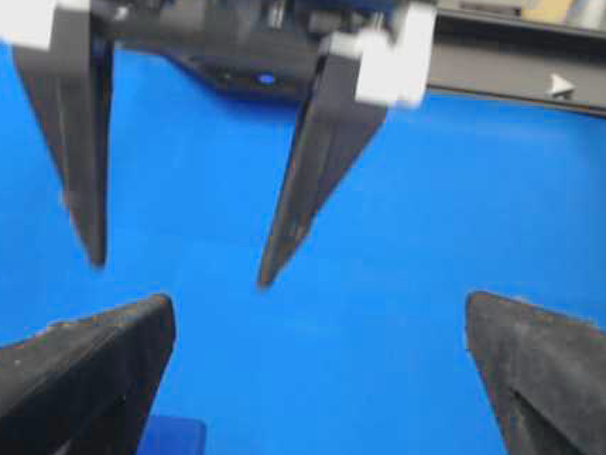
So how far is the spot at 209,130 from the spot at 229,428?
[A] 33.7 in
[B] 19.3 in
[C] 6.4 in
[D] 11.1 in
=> [D] 11.1 in
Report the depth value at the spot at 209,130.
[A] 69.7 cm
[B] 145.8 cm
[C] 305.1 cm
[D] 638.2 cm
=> [A] 69.7 cm
